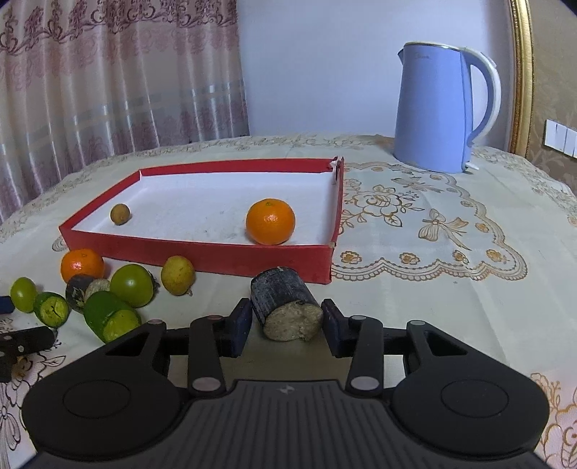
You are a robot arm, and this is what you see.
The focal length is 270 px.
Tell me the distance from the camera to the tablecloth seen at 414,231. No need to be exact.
About 25 cm from the camera.

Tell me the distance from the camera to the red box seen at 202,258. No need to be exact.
About 21 cm from the camera.

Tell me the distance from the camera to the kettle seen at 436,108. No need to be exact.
About 36 cm from the camera.

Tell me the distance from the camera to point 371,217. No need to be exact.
About 28 cm from the camera.

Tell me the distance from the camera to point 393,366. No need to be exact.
About 13 cm from the camera.

